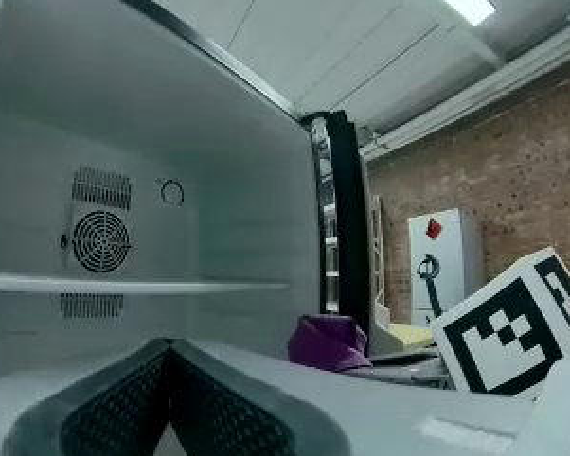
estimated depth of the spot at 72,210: 28.1 centimetres
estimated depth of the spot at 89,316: 29.4 centimetres
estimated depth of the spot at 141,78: 21.7 centimetres
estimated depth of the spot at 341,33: 216.9 centimetres
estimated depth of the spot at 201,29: 187.6 centimetres
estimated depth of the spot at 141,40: 17.5 centimetres
